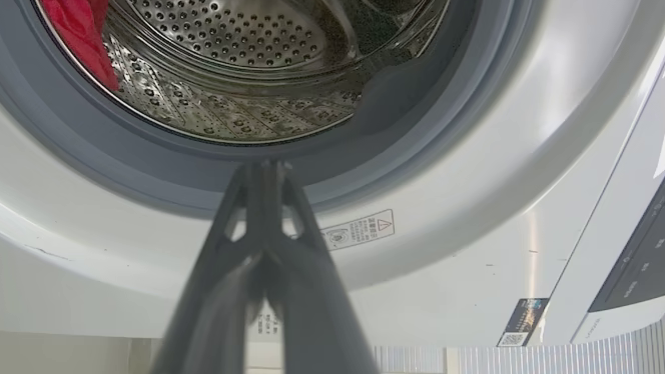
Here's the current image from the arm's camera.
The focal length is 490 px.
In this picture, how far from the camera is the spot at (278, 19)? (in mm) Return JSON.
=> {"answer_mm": 672}
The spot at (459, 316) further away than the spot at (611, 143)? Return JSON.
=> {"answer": true}
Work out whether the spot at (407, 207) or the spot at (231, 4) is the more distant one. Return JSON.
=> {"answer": "spot at (231, 4)"}
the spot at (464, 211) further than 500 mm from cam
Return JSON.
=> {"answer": false}
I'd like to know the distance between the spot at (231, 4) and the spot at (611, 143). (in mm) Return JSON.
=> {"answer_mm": 501}
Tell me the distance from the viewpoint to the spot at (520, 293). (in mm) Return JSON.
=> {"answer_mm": 420}
